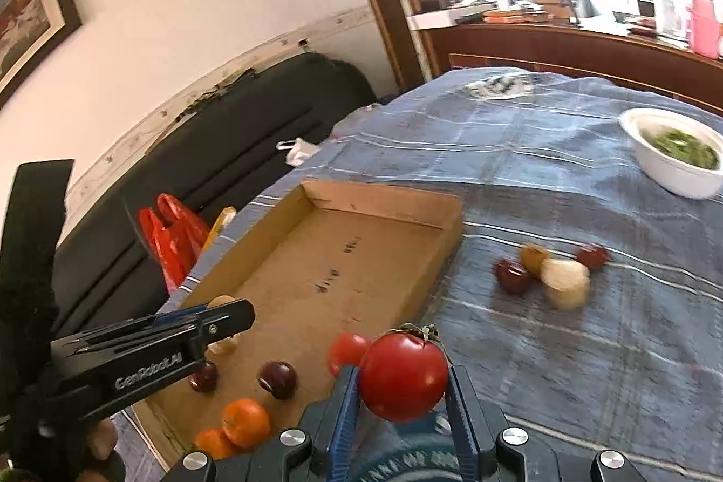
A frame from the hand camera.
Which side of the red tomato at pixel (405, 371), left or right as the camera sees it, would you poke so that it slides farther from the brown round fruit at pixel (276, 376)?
Left

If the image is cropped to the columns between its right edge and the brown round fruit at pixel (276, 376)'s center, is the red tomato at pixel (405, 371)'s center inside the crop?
Yes

